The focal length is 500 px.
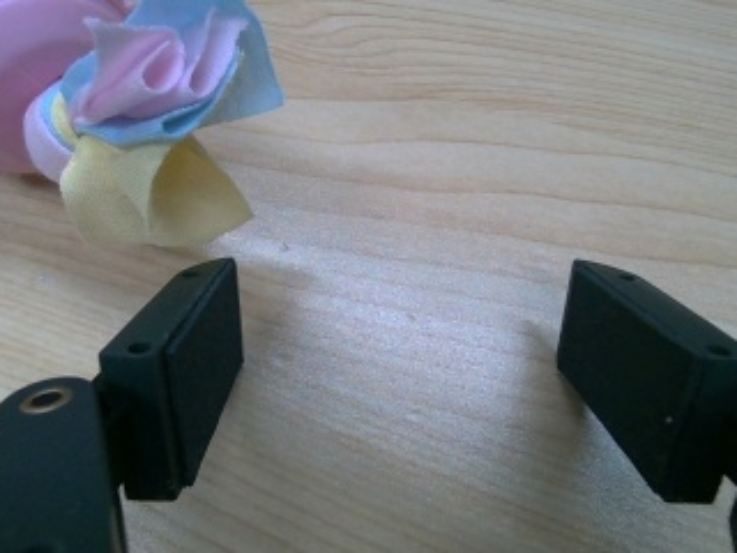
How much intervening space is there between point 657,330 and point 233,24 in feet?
0.247

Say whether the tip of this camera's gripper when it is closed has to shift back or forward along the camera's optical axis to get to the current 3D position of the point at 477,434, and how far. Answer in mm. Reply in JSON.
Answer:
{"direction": "back", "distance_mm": 18}

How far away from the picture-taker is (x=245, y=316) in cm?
10.7

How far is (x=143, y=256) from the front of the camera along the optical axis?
11.4 cm

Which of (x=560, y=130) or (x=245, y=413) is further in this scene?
(x=560, y=130)

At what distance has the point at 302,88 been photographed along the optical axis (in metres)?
0.140

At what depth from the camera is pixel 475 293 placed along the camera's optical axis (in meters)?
0.109

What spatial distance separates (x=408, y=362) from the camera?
0.102 meters

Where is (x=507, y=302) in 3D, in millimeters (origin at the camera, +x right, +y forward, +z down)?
(30, 108, 6)

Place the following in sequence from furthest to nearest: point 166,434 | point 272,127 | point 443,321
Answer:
1. point 272,127
2. point 443,321
3. point 166,434

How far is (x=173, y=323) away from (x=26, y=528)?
0.029m

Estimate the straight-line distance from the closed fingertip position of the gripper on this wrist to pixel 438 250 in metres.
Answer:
0.016

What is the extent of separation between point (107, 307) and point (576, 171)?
11.6 centimetres

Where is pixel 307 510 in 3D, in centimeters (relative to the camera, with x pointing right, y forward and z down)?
(-1.1, 8.9, 4.2)

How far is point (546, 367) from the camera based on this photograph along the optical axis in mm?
101

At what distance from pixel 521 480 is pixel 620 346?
33mm

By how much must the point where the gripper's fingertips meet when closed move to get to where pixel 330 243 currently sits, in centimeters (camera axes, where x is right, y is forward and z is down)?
(-1.6, 0.3, -1.4)

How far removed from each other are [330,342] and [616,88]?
0.109 m

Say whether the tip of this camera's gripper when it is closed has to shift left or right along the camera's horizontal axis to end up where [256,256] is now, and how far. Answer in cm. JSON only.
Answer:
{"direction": "left", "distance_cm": 3.2}

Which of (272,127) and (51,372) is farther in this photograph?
(272,127)

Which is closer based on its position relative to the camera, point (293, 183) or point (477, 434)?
point (477, 434)

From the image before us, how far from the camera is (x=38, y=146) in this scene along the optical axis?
0.092m

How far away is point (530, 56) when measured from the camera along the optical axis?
0.148m

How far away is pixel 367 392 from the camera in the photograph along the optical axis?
0.099m

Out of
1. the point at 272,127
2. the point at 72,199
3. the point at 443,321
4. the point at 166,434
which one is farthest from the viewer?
the point at 272,127

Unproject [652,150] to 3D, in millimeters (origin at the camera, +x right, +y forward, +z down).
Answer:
(74, 130, -33)
